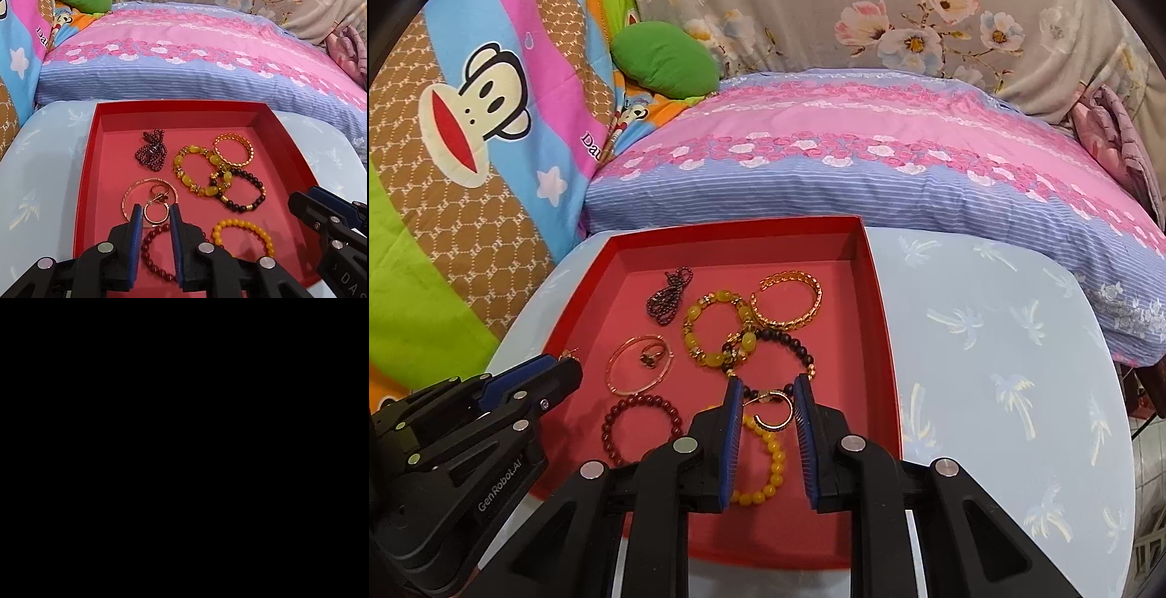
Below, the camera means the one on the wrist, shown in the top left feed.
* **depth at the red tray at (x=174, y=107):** 25.6 cm
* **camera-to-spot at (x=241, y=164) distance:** 24.3 cm
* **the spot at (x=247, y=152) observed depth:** 27.0 cm
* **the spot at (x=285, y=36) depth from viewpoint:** 83.9 cm
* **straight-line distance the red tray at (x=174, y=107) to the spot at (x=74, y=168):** 14.9 cm
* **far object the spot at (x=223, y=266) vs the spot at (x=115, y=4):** the spot at (x=115, y=4)
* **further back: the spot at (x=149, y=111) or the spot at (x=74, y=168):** the spot at (x=149, y=111)
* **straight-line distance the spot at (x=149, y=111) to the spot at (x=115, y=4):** 87.8 cm
